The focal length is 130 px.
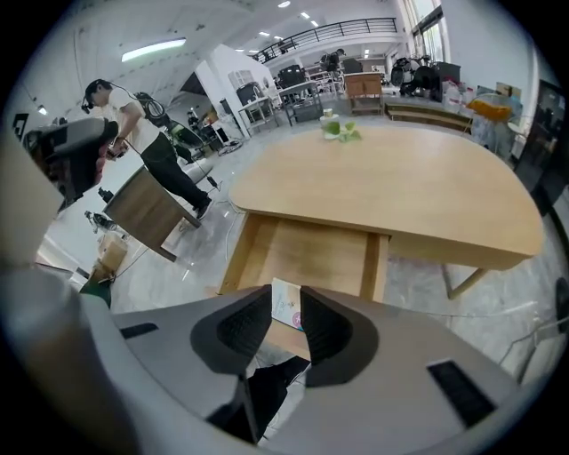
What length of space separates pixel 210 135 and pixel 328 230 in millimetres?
5289

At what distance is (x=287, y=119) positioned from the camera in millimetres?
2919

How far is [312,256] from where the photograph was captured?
0.313 metres

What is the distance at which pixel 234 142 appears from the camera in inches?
115.63

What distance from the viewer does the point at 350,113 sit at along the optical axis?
2.057 metres

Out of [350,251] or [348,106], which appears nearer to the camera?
[350,251]

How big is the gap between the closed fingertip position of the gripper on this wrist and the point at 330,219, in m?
0.146

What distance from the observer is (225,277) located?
0.319 metres

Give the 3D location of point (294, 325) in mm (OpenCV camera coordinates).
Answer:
(17, 221, 240)

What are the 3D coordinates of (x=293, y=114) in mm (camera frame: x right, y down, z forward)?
(166, -2477, 2599)

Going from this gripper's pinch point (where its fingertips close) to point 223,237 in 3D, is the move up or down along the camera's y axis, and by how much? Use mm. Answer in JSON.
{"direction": "down", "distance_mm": 79}

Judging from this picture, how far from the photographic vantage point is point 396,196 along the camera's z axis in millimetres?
193

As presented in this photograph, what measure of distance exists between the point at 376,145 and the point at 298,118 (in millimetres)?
3217

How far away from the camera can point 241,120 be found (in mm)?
2959

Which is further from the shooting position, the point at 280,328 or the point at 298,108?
the point at 298,108

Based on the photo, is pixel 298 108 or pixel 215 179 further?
pixel 298 108

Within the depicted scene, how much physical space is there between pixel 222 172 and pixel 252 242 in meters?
2.124

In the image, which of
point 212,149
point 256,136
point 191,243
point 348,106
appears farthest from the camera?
point 212,149

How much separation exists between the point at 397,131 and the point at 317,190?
0.404 meters

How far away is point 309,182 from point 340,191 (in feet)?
0.249

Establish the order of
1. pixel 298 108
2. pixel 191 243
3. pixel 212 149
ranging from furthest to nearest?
1. pixel 212 149
2. pixel 298 108
3. pixel 191 243

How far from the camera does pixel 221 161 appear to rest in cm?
264.3

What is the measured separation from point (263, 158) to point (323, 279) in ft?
1.493

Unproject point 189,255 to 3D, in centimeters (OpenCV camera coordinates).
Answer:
(-87.0, 30.7, 103.1)

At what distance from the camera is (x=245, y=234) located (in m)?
0.375

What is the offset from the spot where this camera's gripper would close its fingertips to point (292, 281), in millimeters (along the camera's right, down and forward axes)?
(20, 90, 197)

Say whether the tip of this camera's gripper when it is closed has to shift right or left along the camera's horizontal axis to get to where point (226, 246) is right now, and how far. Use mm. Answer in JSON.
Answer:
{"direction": "left", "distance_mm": 450}
